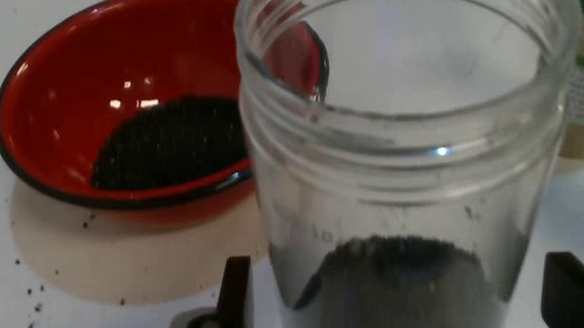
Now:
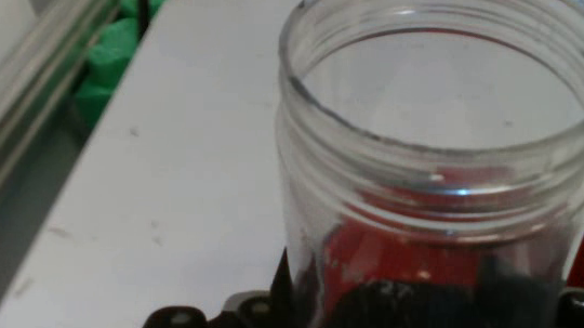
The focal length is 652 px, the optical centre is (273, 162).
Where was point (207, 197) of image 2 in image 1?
out of view
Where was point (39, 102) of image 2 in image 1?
out of view
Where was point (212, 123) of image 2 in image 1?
out of view
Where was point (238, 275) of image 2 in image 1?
out of view
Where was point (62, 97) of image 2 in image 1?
out of view
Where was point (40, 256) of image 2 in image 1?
out of view
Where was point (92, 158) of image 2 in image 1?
out of view
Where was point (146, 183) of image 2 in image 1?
out of view
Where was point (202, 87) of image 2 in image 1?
out of view
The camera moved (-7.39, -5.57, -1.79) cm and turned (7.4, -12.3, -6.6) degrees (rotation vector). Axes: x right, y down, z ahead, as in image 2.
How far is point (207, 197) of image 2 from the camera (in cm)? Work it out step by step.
In image 1: out of view, so can't triangulate
Estimated depth ~ 51.0 cm
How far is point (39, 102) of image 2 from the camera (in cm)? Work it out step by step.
In image 1: out of view, so can't triangulate
Estimated depth ~ 74.9 cm
